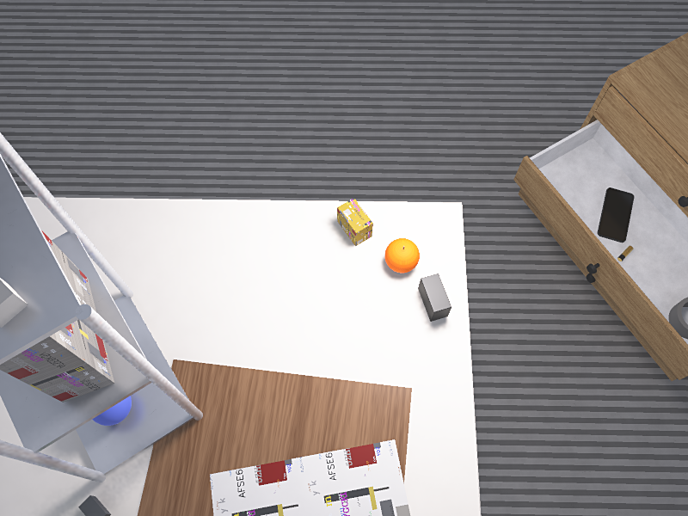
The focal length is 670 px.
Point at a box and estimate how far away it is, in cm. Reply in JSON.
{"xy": [354, 222], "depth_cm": 116.6}
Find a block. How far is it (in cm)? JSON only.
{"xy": [93, 507], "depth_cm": 101.0}
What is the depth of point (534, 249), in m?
2.230
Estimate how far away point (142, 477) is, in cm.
105.0
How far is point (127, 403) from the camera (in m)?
1.043
